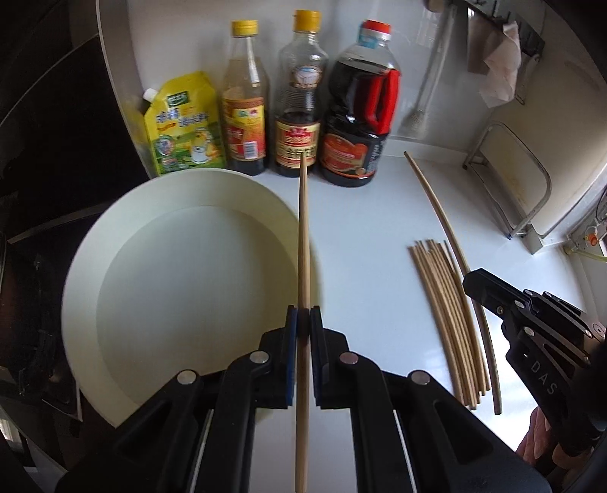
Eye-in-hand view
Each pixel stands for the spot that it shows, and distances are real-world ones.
Measured point to point, pixel (274, 115) and pixel (459, 350) are 40 cm apart.
Relative to the camera, pixel (361, 325) sits at a depth of 25 cm.
Of pixel (459, 350) and pixel (354, 163), the one in front from the camera's view is pixel (459, 350).
Measured from the camera, pixel (274, 115) is 29 cm away.
Depth comparison of pixel (378, 270) and pixel (310, 163): the farther is pixel (310, 163).
The segment joining pixel (354, 163) and pixel (481, 156) has a length of 41 cm.
